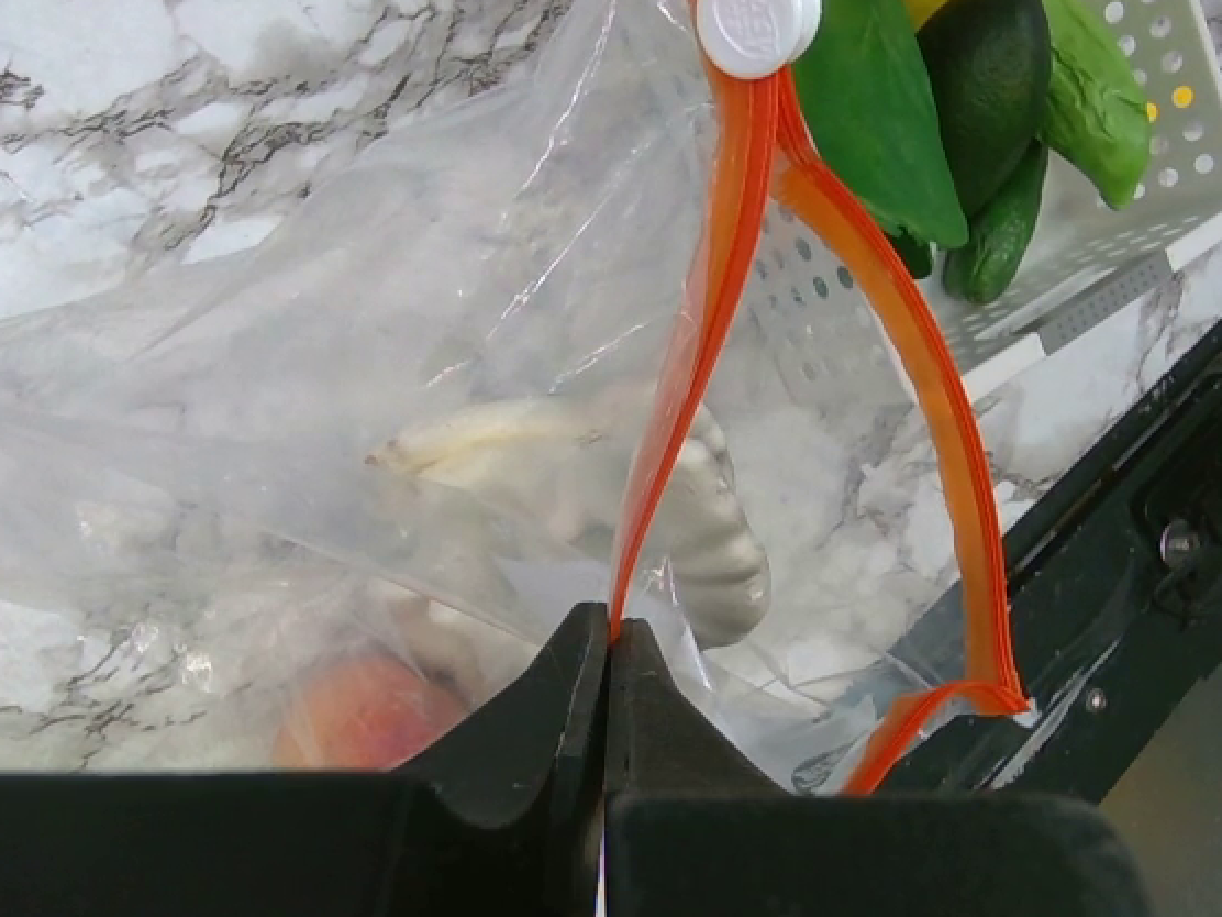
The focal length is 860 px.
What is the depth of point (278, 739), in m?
0.29
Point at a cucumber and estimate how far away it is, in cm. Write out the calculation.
Position in the image: (981, 269)
Endpoints: (962, 296), (1048, 163)
Size in the image = sqrt((1048 - 962)^2 + (296 - 163)^2) = 158 px
Real size: about 7.0 cm
Distance = focal length * real size / size in the image = 860 * 7.0 / 158 = 38.1 cm
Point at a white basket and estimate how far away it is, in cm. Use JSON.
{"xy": [1093, 258], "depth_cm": 37.5}
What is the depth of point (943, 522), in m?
0.40
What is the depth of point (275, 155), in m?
0.29
